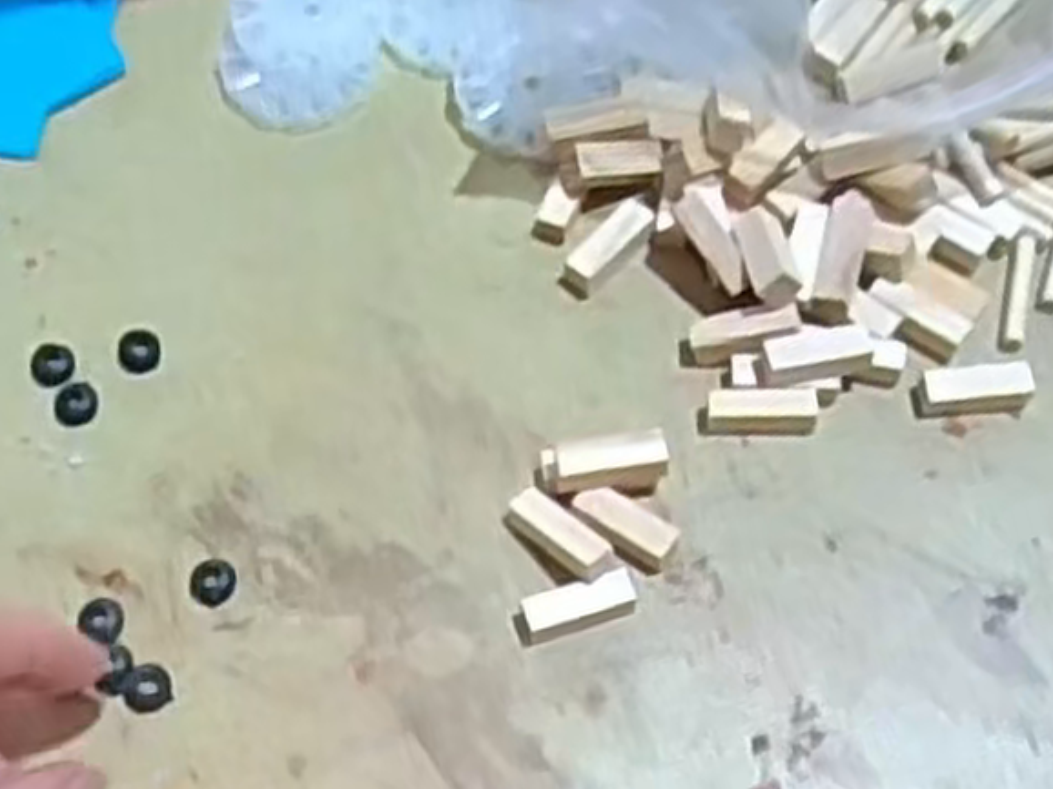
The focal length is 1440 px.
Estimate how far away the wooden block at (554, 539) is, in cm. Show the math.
Edge pixels: (511, 498), (605, 571)
Physical size ≈ 2.6 cm
Size in pixels = √((605 − 511)² + (571 − 498)²) = 119 px
Distance from the camera = focal length × physical size ÷ size in pixels = 1440 × 2.6 ÷ 119 = 31.5 cm
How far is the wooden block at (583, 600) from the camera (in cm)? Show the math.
Edge pixels: (516, 626), (636, 586)
Physical size ≈ 2.7 cm
Size in pixels = √((636 − 516)² + (626 − 586)²) = 126 px
Distance from the camera = focal length × physical size ÷ size in pixels = 1440 × 2.7 ÷ 126 = 30.9 cm
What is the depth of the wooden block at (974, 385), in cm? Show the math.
Edge pixels: (913, 394), (1036, 384)
Physical size ≈ 2.8 cm
Size in pixels = √((1036 − 913)² + (394 − 384)²) = 123 px
Distance from the camera = focal length × physical size ÷ size in pixels = 1440 × 2.8 ÷ 123 = 32.8 cm
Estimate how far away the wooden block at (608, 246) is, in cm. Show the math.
Edge pixels: (647, 202), (566, 288)
Physical size ≈ 2.8 cm
Size in pixels = √((647 − 566)² + (288 − 202)²) = 118 px
Distance from the camera = focal length × physical size ÷ size in pixels = 1440 × 2.8 ÷ 118 = 34.2 cm
